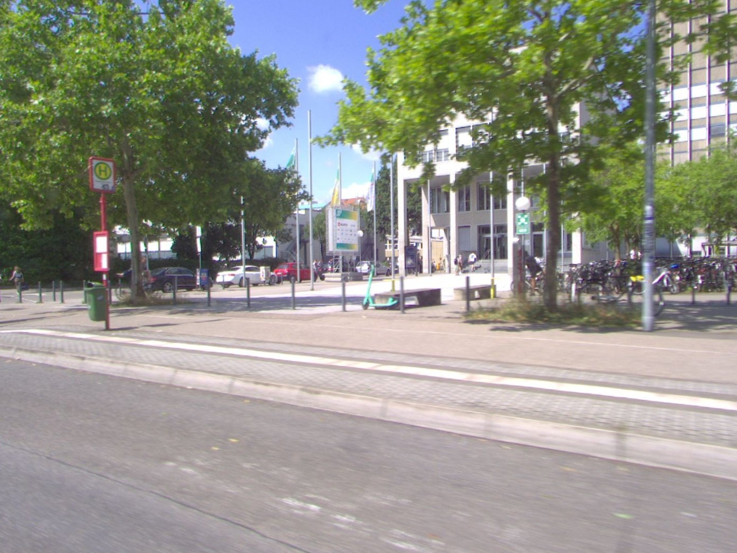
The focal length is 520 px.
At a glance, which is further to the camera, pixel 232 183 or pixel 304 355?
pixel 232 183

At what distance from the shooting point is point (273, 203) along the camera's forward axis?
18199mm

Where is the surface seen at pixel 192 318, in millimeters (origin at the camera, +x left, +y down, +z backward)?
(3991, 910, -11764)

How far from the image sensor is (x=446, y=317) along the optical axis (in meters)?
11.2

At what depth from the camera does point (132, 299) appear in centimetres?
1700

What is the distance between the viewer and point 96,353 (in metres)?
7.68

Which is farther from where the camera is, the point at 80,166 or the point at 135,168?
the point at 80,166

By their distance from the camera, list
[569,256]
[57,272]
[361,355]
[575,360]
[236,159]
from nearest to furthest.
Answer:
[575,360], [361,355], [236,159], [57,272], [569,256]

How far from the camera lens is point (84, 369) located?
738 cm

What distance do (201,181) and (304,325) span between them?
752 centimetres

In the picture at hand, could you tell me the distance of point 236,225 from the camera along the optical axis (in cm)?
5869

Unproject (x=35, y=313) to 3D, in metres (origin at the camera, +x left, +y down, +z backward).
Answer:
(9.79, 1.05, -15.33)

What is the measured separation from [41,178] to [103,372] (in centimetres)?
1432

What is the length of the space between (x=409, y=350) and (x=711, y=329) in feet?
18.0

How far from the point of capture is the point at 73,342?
867 centimetres

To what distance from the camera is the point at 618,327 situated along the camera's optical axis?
8.96 meters

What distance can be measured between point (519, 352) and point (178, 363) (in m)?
4.45

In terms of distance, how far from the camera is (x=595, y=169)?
1050cm

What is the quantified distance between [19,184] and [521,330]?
19302 mm

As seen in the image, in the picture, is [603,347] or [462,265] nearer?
[603,347]

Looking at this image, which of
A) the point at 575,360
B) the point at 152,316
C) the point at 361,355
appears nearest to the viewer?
the point at 575,360

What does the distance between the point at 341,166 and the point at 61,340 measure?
3438cm

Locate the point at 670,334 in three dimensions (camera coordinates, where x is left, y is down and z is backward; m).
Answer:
(-4.68, 0.87, -7.98)
